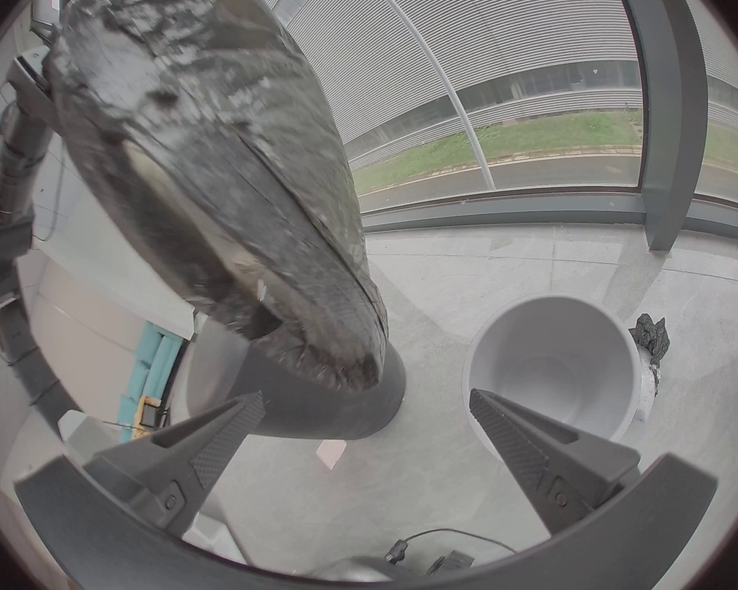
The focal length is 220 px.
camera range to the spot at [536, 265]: 46 cm.
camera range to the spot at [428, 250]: 70 cm.
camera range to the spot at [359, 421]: 42 cm.
